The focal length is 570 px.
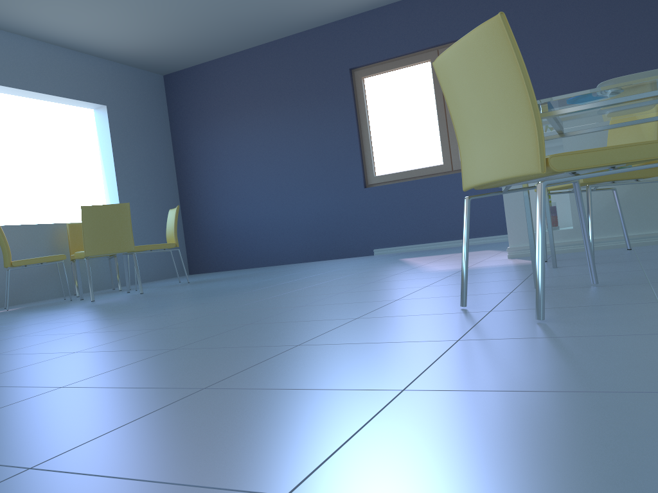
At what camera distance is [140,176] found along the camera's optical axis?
6.55 metres

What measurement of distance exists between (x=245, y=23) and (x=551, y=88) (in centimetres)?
303

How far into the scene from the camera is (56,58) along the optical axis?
5.69 meters

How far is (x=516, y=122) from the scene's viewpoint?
133 centimetres

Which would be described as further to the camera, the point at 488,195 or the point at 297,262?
the point at 297,262

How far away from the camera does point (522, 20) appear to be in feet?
17.0

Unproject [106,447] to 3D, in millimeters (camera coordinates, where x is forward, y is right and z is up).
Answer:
(784, -306, -276)

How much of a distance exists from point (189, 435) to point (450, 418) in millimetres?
357

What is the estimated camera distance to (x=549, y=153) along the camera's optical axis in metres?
3.45

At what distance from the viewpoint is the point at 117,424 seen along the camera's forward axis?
887 millimetres

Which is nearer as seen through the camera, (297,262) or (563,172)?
(563,172)

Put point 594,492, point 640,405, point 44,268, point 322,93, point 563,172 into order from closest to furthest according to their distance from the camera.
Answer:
point 594,492 → point 640,405 → point 563,172 → point 44,268 → point 322,93

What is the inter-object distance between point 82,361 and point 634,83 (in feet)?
5.70

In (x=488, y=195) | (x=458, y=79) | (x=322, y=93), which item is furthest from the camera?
(x=322, y=93)

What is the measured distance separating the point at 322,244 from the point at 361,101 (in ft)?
5.19

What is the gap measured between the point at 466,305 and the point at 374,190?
4346mm

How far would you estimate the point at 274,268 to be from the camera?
6.00m

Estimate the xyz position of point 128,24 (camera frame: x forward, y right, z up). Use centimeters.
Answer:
(542, -190, 212)

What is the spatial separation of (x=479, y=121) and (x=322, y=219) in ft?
15.7

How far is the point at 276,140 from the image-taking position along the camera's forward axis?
6.42 metres

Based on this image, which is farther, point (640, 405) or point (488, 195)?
point (488, 195)

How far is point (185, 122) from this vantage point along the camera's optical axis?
6.97 metres

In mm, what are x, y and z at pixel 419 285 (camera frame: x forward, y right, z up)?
(2396, 382, -163)
